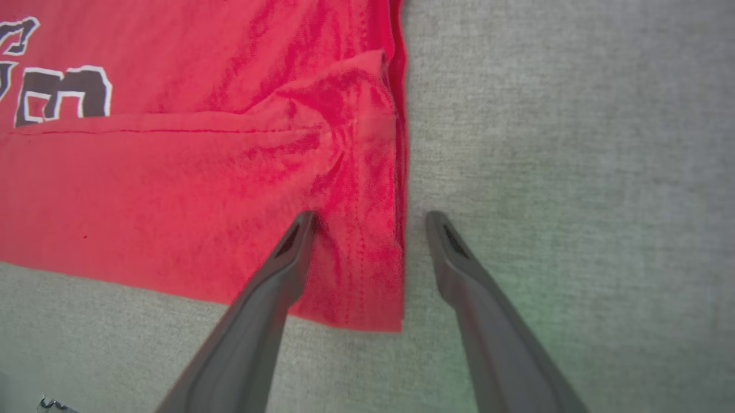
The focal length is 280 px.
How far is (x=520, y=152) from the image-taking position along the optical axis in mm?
91

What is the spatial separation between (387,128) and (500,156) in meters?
0.039

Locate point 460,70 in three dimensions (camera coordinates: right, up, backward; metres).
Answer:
(0.032, 0.046, -0.096)

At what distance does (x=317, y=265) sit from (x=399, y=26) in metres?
0.092

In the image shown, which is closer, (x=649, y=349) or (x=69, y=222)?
(x=649, y=349)

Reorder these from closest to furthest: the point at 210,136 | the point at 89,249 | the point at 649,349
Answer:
the point at 649,349 → the point at 210,136 → the point at 89,249

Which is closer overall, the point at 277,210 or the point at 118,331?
the point at 277,210

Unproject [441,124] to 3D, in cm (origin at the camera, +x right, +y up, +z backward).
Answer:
(2.6, 2.7, -9.7)

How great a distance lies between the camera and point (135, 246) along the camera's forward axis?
5.13 inches

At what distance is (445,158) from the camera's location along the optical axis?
9.6cm

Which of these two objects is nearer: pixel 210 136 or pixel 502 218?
pixel 502 218

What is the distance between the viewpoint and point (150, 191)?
12.7 cm

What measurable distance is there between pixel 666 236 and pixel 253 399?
124 millimetres

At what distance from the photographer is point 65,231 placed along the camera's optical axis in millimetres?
143

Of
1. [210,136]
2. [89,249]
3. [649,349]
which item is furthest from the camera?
[89,249]

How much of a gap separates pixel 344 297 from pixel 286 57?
0.096 meters

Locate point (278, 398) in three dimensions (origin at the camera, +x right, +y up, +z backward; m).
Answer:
(-0.036, -0.082, -0.114)

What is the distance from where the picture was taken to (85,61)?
0.134 metres

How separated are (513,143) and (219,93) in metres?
0.117

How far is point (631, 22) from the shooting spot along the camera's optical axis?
0.086m

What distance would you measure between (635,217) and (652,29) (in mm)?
61

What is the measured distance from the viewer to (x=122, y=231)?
5.20 inches

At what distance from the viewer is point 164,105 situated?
124 mm
